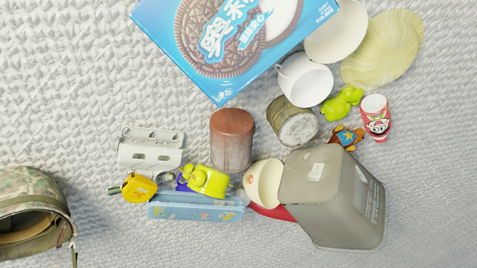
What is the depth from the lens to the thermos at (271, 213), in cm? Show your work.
Edges: (233, 194), (296, 221)
Physical size across the view ≈ 18.0 cm
Size in the image = √((296 − 233)² + (221 − 194)²) = 69 px
Focal length ≈ 340 px
Depth = focal length × physical size / size in the image = 340 × 18.0 / 69 = 88.7 cm
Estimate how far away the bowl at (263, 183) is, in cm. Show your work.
Edges: (268, 158), (268, 209)
Physical size across the view ≈ 12.1 cm
Size in the image = 209 − 158 = 51 px
Depth = focal length × physical size / size in the image = 340 × 12.1 / 51 = 80.7 cm
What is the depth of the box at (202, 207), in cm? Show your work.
Edges: (147, 203), (245, 208)
Physical size across the view ≈ 20.8 cm
Size in the image = √((245 − 147)² + (208 − 203)²) = 98 px
Depth = focal length × physical size / size in the image = 340 × 20.8 / 98 = 72.2 cm
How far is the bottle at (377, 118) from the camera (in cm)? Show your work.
Edges: (372, 93), (380, 143)
Physical size across the view ≈ 11.7 cm
Size in the image = √((380 − 372)² + (143 − 93)²) = 51 px
Depth = focal length × physical size / size in the image = 340 × 11.7 / 51 = 78.0 cm
